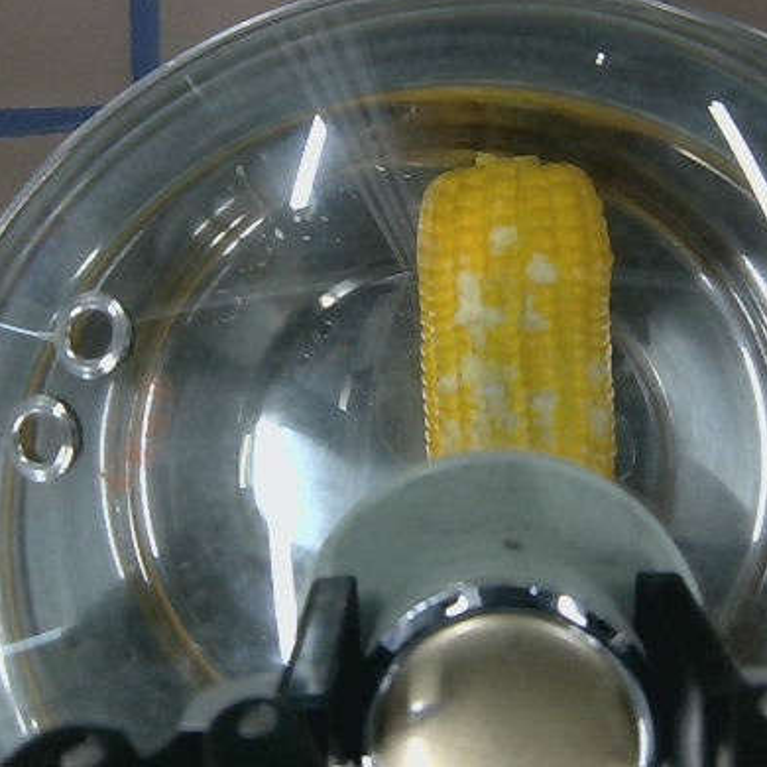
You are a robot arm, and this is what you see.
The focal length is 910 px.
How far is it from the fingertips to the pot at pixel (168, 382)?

4.7 inches

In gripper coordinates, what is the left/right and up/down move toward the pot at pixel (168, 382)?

left by 3.2 inches, up by 1.1 inches

